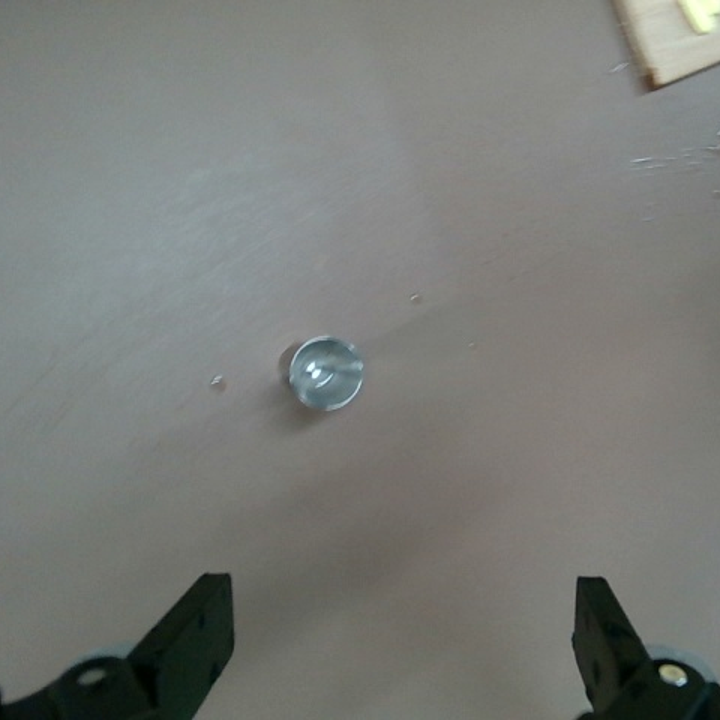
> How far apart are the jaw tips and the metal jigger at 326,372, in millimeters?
241 millimeters.
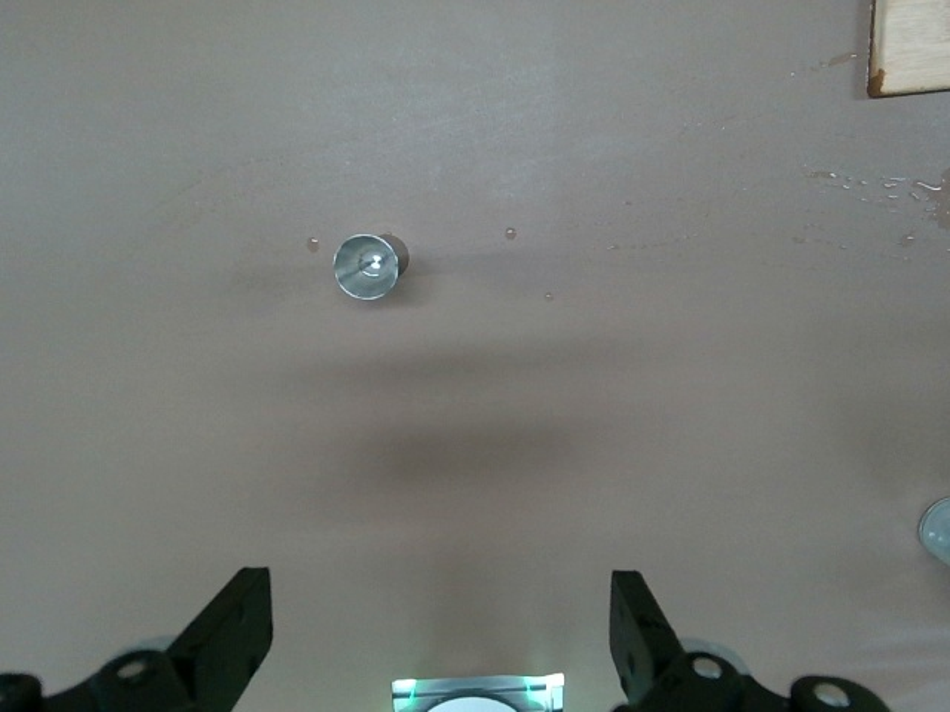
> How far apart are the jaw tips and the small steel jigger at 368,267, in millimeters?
302 millimeters.
